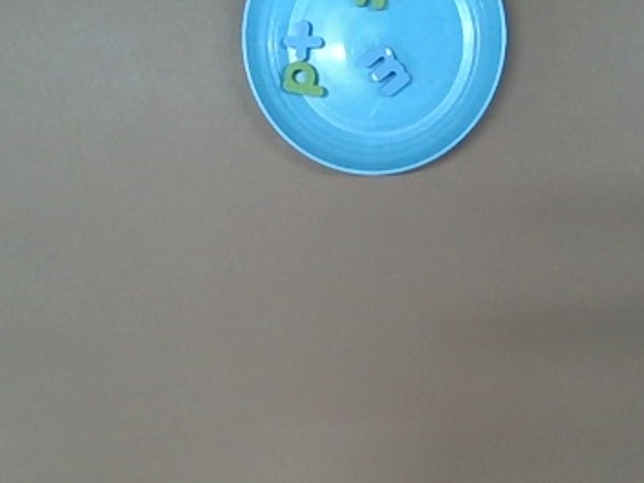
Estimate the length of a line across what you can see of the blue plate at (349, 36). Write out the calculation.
True size: about 20.1 cm
Opposite edges: (242, 36), (507, 36)
Size in pixels = 507 - 242 = 265 px
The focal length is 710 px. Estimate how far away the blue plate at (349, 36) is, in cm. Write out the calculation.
Depth = focal length * true size / size in pixels = 710 * 20.1 / 265 = 53.9 cm
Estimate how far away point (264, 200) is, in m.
0.590
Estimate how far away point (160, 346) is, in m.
0.625
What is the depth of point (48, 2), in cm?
56.1
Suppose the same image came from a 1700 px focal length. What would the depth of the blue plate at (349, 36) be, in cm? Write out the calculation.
Depth = focal length * true size / size in pixels = 1700 * 20.1 / 265 = 128.9 cm
